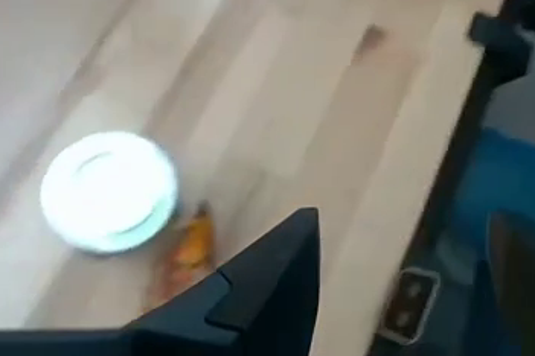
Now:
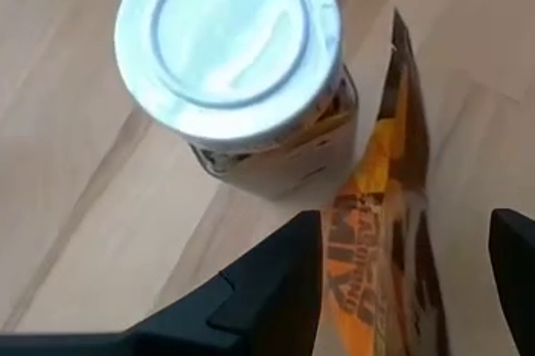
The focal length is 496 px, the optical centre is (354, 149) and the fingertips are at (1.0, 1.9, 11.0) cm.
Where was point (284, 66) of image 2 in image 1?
[145, 213]
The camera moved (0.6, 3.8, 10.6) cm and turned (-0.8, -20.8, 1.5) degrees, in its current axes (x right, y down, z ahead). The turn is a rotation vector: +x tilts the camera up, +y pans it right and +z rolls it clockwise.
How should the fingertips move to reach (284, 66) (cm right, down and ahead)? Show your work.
Match in image 1: (145, 213)
Lens distortion: small
With the camera's turn undone = (145, 213) rotated by (0.8, 20.8, -1.5) degrees = (338, 204)
Parallax in y = 204 - 66 = 138 px
Pixels from centre = 204 - 149 = 55 px
Depth = (focal length * move down - pixels from centre * move ahead) / parallax = (496 * 3.8 - 55 * 10.6) / 138 = (1884.8 - 583) / 138 = 1301.8 / 138 = 9.4 cm
Right of the camera = (x - centre x) * depth / focal length = (284 - 354) * 9.4 / 496 = -1.3 cm
Down from the camera = (y - centre y) * depth / focal length = (66 - 149) * 9.4 / 496 = -1.6 cm
Offset = (right, down, depth) - fingertips = (-1.3, -1.6, 9.4) - (1.0, 1.9, 11.0) = (-2.3, -3.5, -1.6) cm
Is that point where the fingertips would close? no
